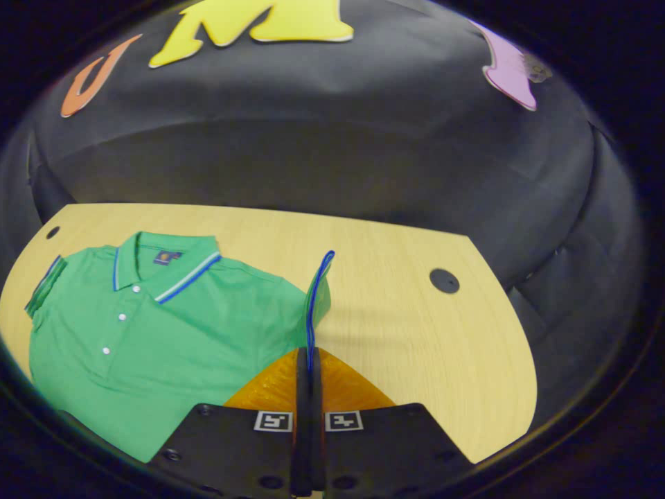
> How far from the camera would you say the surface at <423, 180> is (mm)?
About 345 millimeters.
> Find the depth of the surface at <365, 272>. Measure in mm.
About 292 millimeters.
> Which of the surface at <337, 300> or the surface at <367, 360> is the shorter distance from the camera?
The surface at <367, 360>.
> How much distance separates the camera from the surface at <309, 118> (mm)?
About 263 millimeters.
